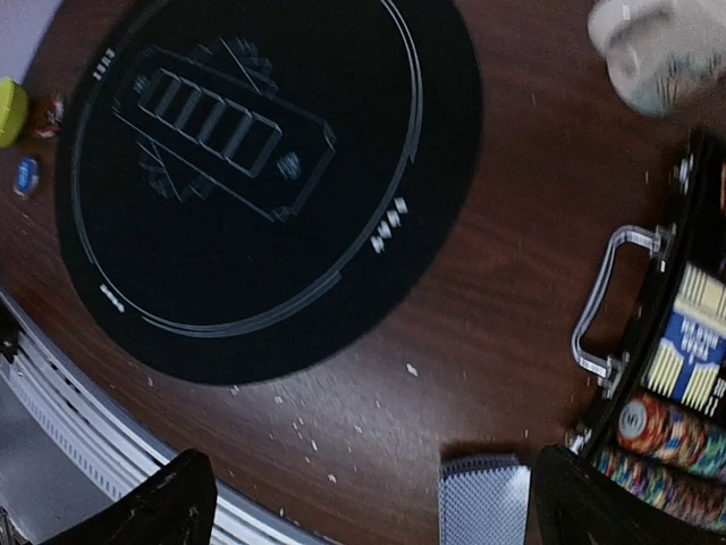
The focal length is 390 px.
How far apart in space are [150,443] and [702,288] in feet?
1.661

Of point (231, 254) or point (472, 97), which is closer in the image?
point (472, 97)

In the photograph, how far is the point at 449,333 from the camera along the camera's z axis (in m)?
0.268

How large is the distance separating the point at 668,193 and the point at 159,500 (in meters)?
0.337

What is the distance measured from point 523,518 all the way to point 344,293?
218 millimetres

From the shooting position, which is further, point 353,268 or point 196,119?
point 196,119

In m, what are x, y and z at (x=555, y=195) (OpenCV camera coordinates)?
(0.136, -0.053, 0.253)

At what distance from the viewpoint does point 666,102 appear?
0.678 feet

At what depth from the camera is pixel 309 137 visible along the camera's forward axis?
0.291 metres

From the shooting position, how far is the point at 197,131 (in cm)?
31.4

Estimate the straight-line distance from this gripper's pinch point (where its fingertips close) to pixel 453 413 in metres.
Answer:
0.192

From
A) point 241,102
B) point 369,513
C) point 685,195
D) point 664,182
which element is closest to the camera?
point 685,195

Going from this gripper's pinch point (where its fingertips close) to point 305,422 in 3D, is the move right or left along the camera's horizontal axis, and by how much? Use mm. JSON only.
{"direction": "left", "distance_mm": 52}

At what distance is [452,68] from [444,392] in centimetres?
24.6

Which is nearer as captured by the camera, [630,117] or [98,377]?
[630,117]

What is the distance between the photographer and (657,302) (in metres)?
0.205

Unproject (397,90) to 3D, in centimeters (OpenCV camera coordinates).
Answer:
(2.3, -13.8, 27.6)

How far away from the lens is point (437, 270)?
271 millimetres

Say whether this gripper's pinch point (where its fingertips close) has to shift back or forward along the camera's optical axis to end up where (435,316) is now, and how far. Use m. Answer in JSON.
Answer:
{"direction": "forward", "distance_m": 0.178}

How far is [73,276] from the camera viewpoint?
35.0 centimetres

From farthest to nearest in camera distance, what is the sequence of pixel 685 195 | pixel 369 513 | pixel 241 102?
pixel 241 102 → pixel 369 513 → pixel 685 195

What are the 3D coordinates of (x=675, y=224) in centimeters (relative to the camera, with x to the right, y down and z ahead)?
(21.3, -3.1, 20.7)

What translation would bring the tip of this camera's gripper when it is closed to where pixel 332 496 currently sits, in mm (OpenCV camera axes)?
(-31, 136, 193)

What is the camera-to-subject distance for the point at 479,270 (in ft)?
0.868

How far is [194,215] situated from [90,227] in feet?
0.509

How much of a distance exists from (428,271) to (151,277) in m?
0.250

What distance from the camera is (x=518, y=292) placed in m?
0.258
